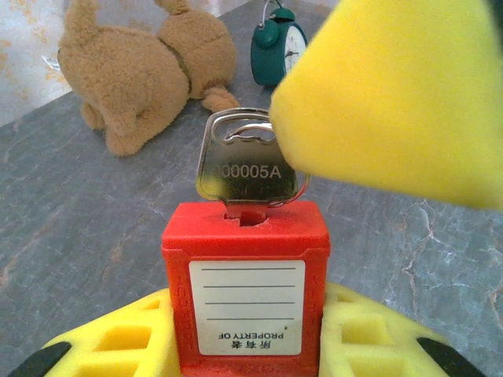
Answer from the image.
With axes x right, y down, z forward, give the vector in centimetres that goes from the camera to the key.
0.0, -0.4, 7.2
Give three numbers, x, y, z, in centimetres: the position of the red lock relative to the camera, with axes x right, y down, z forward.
0.0, 2.2, 7.0
